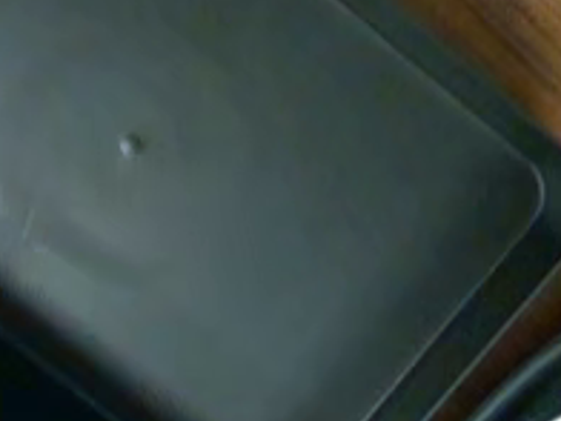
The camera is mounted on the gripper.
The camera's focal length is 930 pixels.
distance camera the surface at (84, 290)
In mm, please. Number only.
352
How far does the surface at (516, 302) lie from the point of view of this shot in mm? Number only.
308
I need to know if the surface at (256, 264) is closer than 600 mm to the camera.
Yes.
